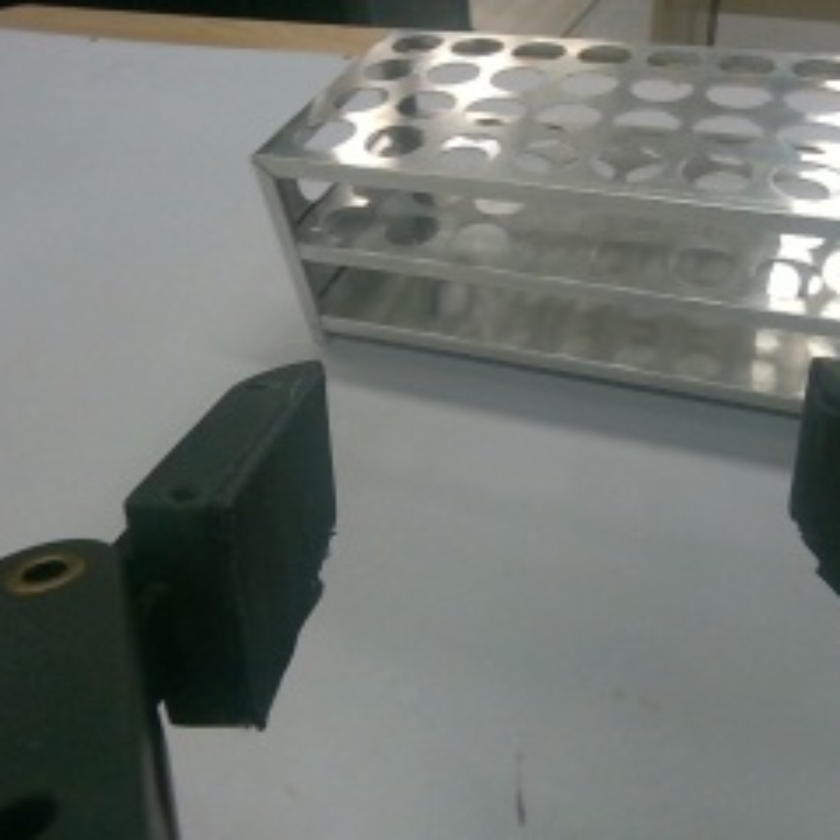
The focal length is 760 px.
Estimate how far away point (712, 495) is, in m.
0.216
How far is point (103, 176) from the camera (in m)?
0.377
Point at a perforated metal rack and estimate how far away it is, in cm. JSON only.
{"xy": [554, 159], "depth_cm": 20.9}
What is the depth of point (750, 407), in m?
0.238
